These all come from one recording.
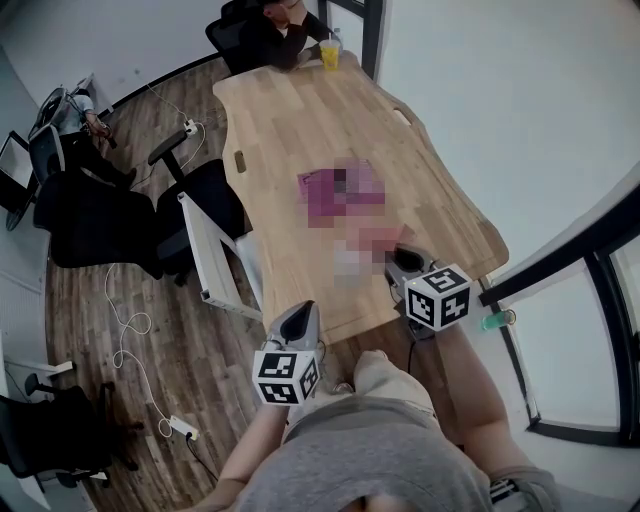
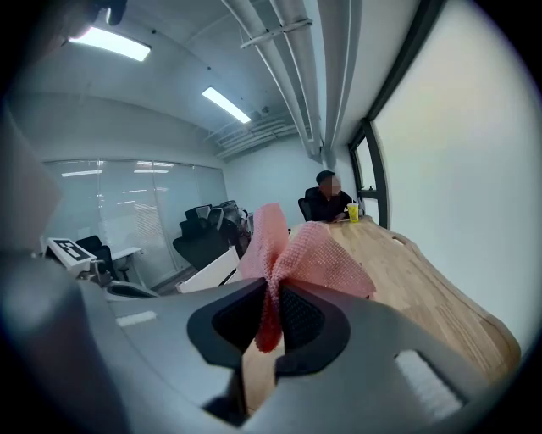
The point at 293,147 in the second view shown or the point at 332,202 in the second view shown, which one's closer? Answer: the point at 332,202 in the second view shown
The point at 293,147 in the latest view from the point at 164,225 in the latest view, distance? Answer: 3.56 m
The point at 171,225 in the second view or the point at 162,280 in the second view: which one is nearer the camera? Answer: the point at 162,280 in the second view
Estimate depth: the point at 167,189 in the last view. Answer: 2.22 m
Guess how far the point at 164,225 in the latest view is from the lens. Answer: 2.10 m
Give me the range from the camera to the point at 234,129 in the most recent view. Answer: 3.05 m
